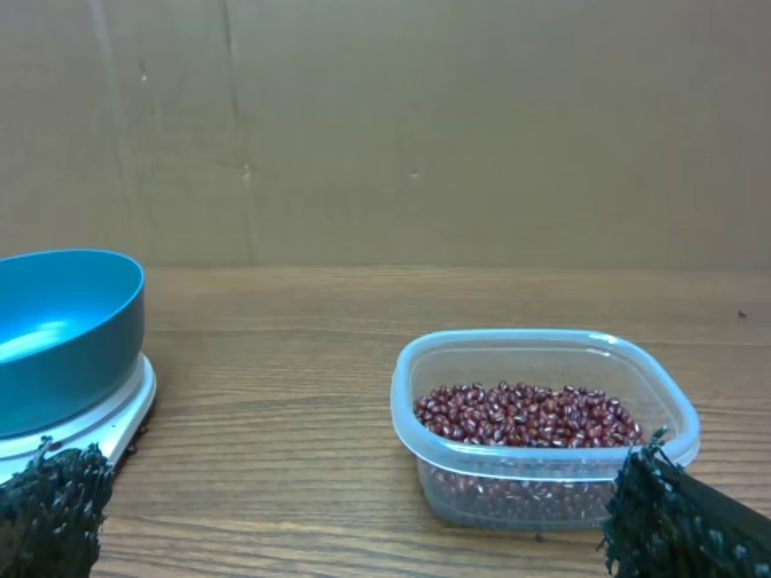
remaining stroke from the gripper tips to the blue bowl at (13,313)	28.4 centimetres.
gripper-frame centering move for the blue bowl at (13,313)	27.6 centimetres to the left and 11.6 centimetres down.
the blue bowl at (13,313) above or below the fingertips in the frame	Above.
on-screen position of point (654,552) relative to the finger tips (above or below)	Below.
